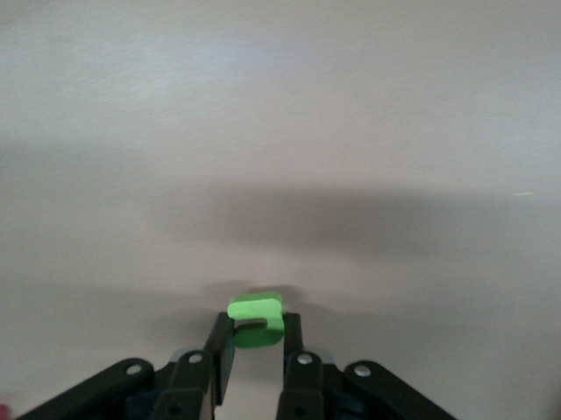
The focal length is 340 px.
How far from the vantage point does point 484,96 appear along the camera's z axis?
0.512 ft

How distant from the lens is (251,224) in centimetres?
16.7

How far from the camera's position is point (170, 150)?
0.160m

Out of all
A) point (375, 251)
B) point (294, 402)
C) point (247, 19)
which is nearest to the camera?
point (294, 402)

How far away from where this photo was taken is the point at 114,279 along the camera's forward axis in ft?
0.565

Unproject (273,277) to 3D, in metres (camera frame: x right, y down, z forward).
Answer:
(-0.005, 0.034, 0.172)

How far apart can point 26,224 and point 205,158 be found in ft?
0.315

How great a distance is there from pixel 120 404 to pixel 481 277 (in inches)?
6.64

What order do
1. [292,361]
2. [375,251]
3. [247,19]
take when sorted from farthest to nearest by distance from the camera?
[375,251]
[247,19]
[292,361]

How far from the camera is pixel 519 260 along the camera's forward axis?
17.1 centimetres

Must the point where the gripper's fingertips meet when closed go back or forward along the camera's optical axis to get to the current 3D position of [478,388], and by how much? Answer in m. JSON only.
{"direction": "forward", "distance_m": 0.021}

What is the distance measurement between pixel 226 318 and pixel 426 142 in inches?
4.85

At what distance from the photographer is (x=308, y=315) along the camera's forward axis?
176 millimetres

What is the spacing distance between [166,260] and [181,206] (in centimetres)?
2.9

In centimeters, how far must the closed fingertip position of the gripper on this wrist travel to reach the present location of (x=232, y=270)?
3.4

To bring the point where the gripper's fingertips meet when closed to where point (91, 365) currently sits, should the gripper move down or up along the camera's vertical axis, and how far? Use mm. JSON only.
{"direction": "down", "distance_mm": 24}

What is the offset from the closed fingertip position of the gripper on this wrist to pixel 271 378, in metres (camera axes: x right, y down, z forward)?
(0.005, 0.031, 0.019)

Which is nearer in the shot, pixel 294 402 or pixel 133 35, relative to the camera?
pixel 294 402

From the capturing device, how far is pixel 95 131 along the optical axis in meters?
0.159

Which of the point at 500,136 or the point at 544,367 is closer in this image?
the point at 500,136

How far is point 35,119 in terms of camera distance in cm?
15.7

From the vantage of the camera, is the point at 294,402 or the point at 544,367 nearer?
the point at 294,402

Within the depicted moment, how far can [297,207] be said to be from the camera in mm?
166

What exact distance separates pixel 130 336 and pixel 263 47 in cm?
16.0

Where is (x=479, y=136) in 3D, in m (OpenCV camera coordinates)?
(0.093, -0.035, 0.160)

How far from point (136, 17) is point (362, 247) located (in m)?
0.149

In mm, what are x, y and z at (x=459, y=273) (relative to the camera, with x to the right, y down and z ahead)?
(90, 32, 172)
